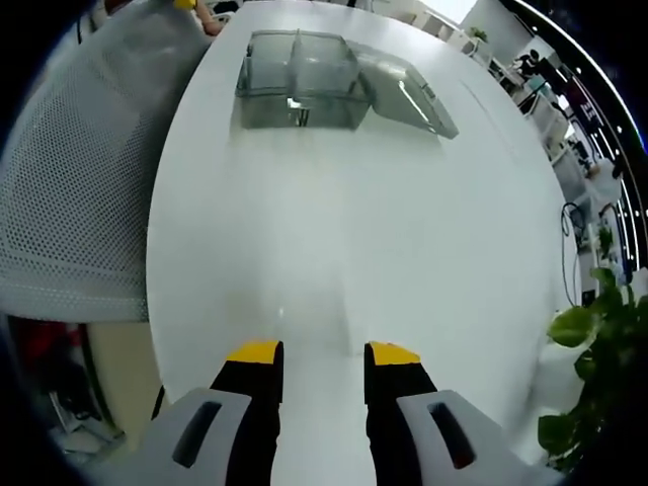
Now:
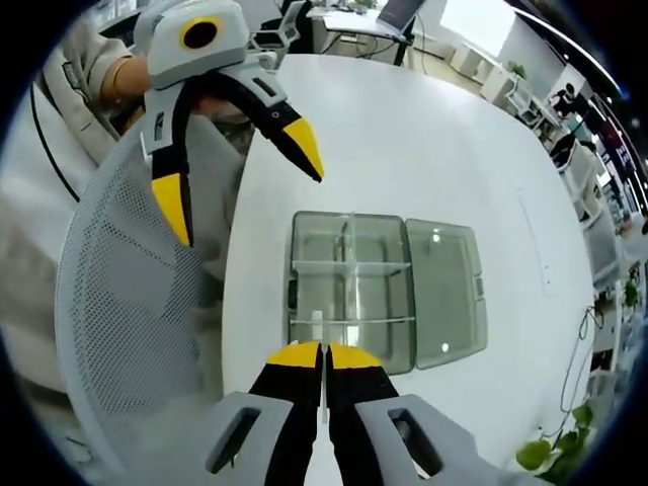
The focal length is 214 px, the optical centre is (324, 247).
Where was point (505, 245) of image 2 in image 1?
[453, 100]
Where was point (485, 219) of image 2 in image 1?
[427, 80]
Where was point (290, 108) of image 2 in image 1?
out of view
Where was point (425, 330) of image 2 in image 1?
[380, 97]
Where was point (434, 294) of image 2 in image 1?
[382, 81]
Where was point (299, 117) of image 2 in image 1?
out of view
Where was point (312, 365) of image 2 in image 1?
on the gripper
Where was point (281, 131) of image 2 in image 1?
out of view
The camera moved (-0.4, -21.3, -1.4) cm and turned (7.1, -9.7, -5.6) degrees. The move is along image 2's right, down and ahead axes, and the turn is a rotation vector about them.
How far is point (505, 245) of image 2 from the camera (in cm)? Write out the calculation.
Match in image 1: (453, 100)
Lens distortion: too large to triangulate
Depth ≈ 27.6 cm
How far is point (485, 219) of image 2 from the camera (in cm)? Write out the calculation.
Match in image 1: (427, 80)
Lens distortion: too large to triangulate
Depth ≈ 28.9 cm
